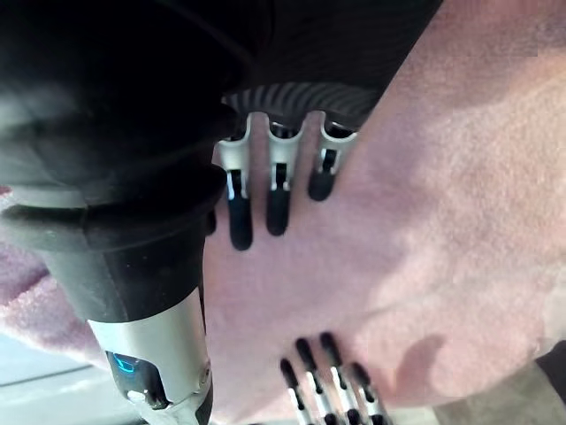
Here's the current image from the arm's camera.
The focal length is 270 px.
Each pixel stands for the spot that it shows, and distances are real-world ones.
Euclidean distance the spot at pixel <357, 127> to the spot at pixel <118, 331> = 12.7 centimetres
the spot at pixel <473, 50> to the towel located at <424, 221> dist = 10.1 centimetres
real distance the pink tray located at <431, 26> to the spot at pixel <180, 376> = pink tray not visible
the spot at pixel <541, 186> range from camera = 16.5 centimetres
